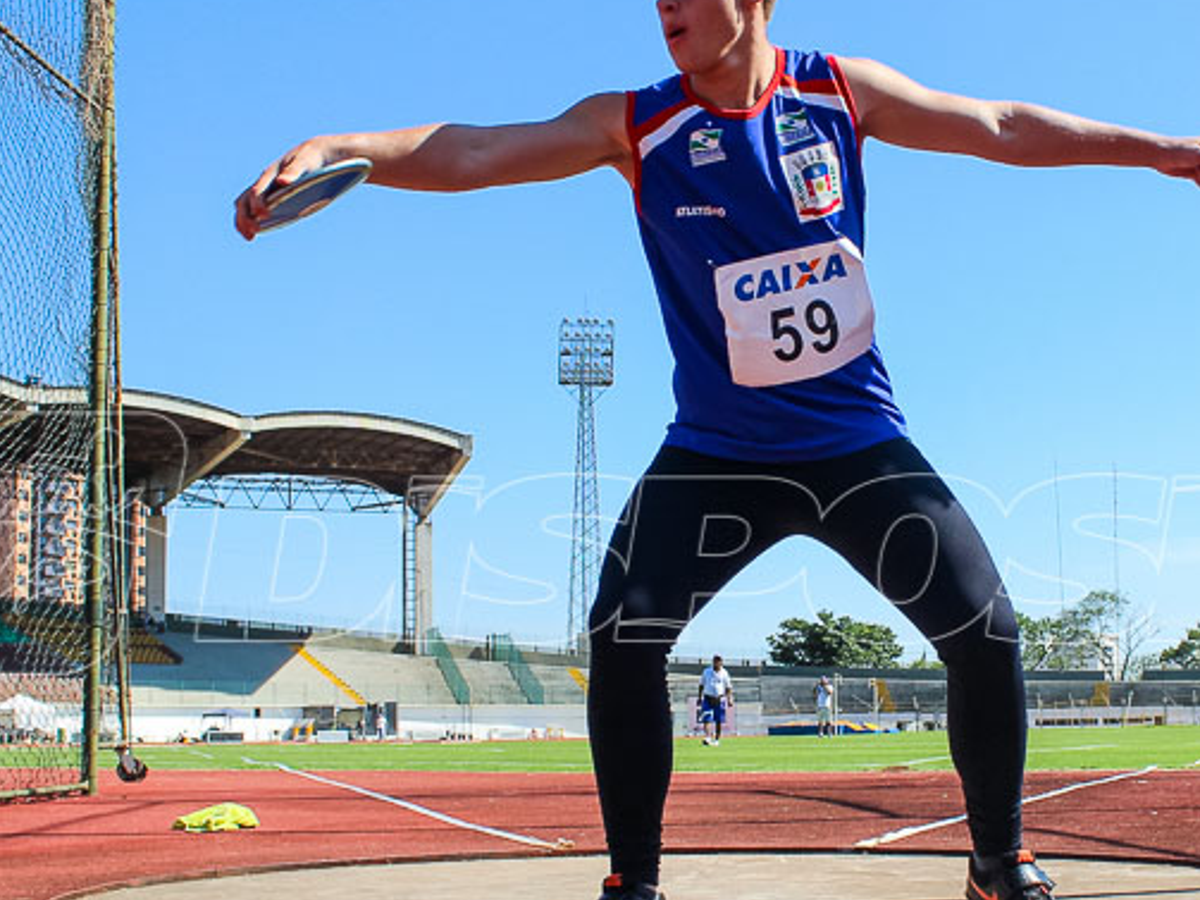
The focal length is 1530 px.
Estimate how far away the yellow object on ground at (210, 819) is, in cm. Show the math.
Edge pixels: (172, 826), (259, 820)
Real size ≈ 37.6 cm
Size in pixels = √((259 − 172)² + (826 − 820)²) = 87 px
Depth = focal length × real size / size in pixels = 1530 × 37.6 / 87 = 661.2 cm
